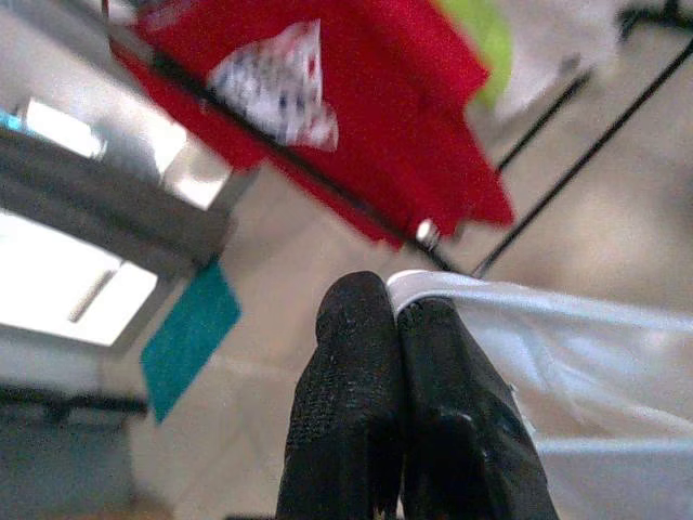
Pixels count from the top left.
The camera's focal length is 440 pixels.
**How much deeper does point 560,251 sit in the image than point 293,164? Tell me briefly.**
About 9.0 in further away.

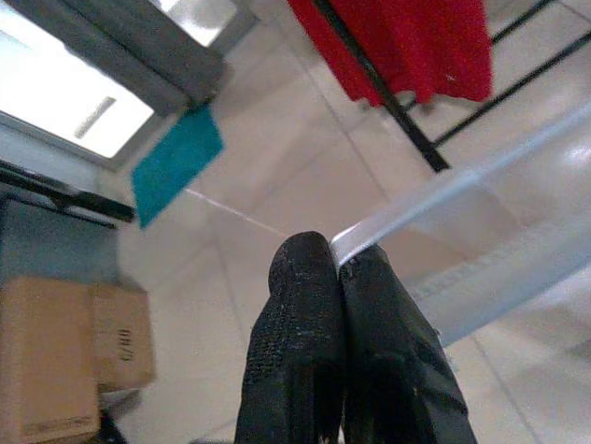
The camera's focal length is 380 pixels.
**How much deeper does point 427,75 sit in the image than point 392,287? Tell me briefly.**
About 25.9 in further away.

